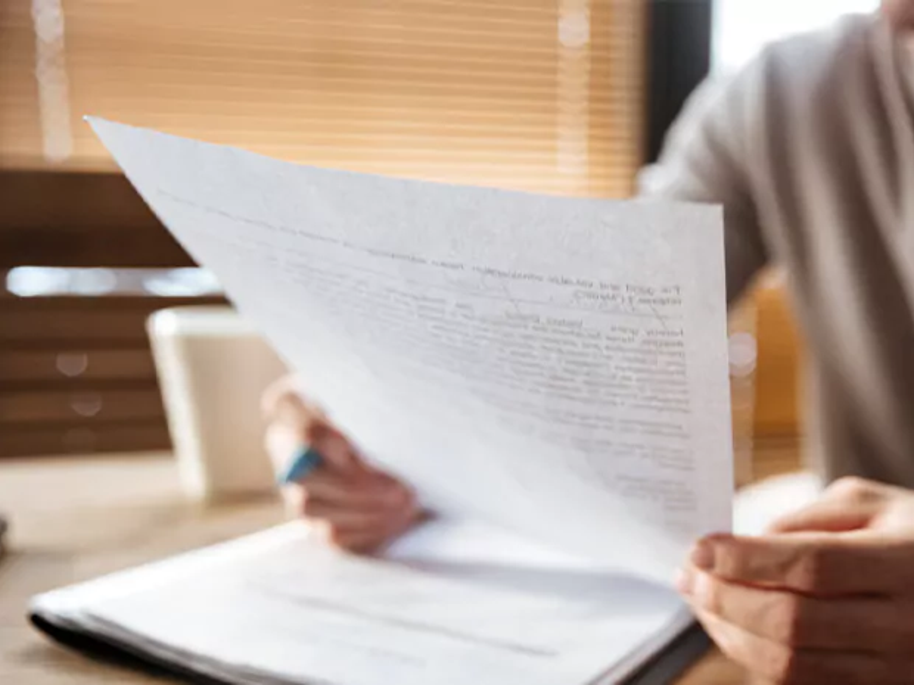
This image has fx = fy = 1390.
What's the range from the camera to the document page located at (481, 336)? No need to be exact. Don't use digits.
Forty-six centimetres
Work out how far the white object on desk located at (214, 398) is from the camera's viewpoint. No need to be exact. Don't use digits.
Sixty-six centimetres
Straight-line distance, the white object on desk located at (214, 398) to the document page located at (481, 336)? No need to be exact. Don't use digits.
Twenty-six centimetres
camera to the spot at (864, 383) distance pls
No need to be exact. Don't use digits.
Seventy-five centimetres
Distance between the spot at (891, 279) and the spot at (832, 367) please
No need to be exact. Don't use digits.
Seven centimetres
depth of the spot at (891, 279)
No need to be exact. Don't use digits.
Seventy-four centimetres
Depth of the spot at (832, 367) minus depth of the spot at (484, 293)? No need to be exact. Don't use digits.
Thirty-four centimetres
